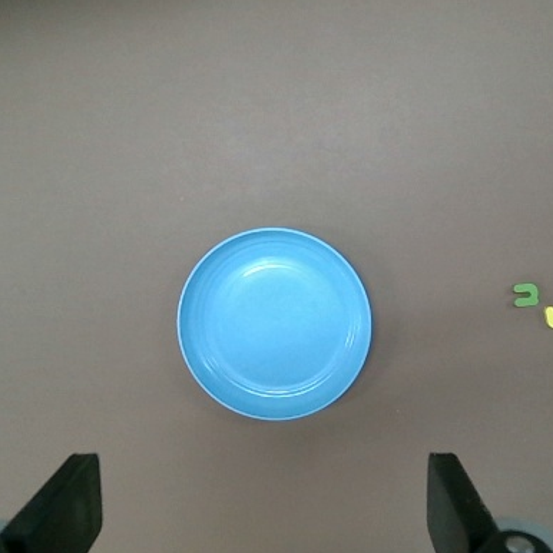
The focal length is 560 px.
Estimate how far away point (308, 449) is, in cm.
59.2
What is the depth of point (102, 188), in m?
0.58
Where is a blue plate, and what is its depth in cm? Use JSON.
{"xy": [275, 321], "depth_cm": 58.1}
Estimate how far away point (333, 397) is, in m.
0.56
